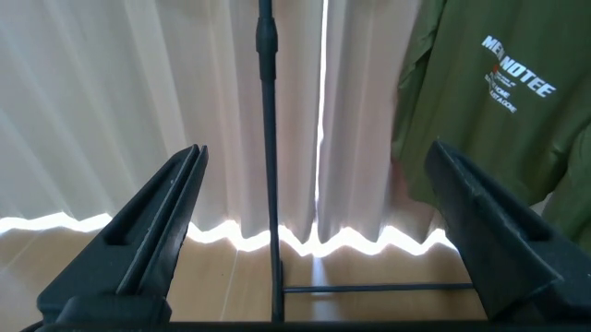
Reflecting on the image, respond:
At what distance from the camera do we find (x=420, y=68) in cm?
70.0

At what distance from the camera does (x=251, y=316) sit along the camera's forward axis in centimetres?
92.1

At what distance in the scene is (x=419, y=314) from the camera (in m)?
0.917

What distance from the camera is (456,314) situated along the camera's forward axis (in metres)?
0.917

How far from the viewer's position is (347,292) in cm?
96.5

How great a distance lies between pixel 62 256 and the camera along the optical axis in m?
1.082

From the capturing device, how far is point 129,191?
1.036 m

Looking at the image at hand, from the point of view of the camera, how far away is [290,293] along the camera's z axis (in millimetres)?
960
